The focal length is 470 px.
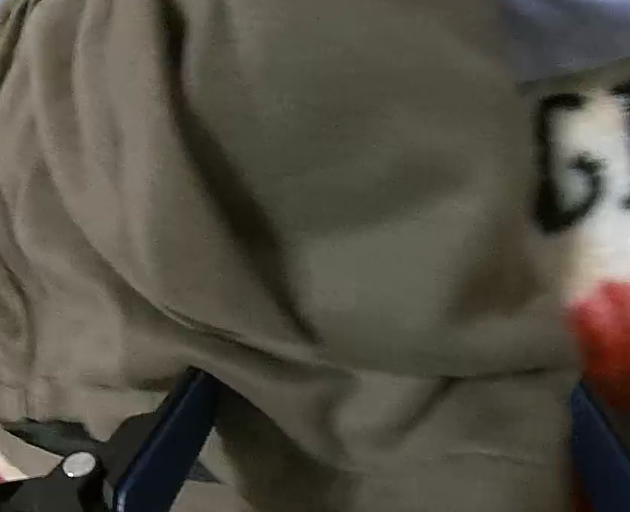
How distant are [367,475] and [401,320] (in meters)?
0.04

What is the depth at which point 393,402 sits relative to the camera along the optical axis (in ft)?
0.32

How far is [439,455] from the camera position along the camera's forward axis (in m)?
0.10

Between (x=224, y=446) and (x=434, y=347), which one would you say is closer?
(x=434, y=347)

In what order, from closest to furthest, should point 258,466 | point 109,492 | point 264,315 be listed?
1. point 109,492
2. point 264,315
3. point 258,466

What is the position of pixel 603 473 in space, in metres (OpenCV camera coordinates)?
(0.056, 0.045, 0.072)

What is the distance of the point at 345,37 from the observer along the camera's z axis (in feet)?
0.24

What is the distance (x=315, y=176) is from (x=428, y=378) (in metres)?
0.05

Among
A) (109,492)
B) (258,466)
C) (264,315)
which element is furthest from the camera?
(258,466)

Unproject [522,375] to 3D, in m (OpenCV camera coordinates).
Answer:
(0.046, 0.027, 0.093)

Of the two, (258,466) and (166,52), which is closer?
(166,52)

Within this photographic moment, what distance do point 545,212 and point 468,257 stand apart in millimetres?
46

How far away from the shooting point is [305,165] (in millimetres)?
83

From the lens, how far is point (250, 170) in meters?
0.09

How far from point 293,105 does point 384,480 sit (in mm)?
86

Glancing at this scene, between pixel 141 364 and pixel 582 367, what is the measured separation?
12.2 centimetres

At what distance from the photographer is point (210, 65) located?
0.262ft

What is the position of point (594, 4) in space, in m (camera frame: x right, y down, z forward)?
(0.061, -0.058, 0.079)

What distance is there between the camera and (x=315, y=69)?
76 mm

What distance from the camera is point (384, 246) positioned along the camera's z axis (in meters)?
0.09

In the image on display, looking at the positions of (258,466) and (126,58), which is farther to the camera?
(258,466)

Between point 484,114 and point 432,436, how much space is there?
70 mm

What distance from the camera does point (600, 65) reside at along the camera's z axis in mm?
98
